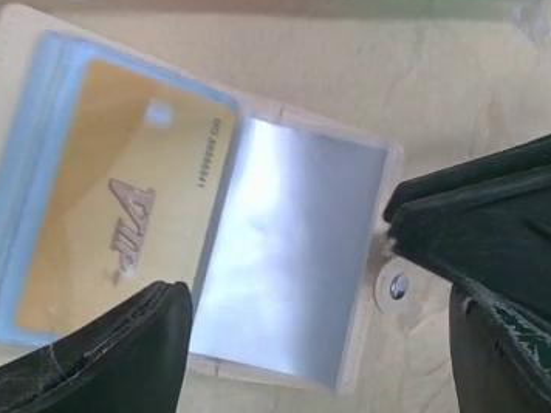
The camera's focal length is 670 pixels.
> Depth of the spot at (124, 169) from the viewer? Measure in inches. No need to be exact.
9 inches.
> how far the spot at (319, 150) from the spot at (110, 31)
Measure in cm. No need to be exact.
9 centimetres.
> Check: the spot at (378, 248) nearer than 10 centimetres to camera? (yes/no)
No.
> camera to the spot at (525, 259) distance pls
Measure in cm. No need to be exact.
16 centimetres.
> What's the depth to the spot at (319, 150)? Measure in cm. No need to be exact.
28 centimetres.
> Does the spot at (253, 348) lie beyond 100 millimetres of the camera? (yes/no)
Yes.
